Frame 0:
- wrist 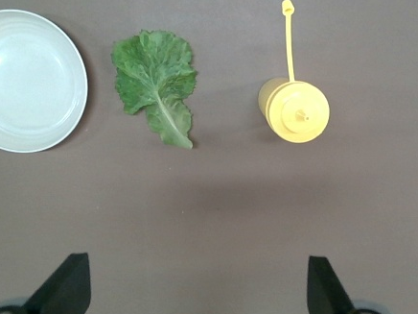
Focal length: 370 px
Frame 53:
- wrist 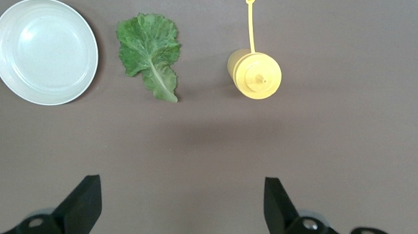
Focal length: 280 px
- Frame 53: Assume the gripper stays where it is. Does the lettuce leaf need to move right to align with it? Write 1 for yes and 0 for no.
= 1
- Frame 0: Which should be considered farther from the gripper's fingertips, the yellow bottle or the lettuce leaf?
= lettuce leaf
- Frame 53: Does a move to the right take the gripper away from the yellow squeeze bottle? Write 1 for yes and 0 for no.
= 0
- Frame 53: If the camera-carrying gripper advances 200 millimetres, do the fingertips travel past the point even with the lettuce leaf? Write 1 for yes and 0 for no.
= 0
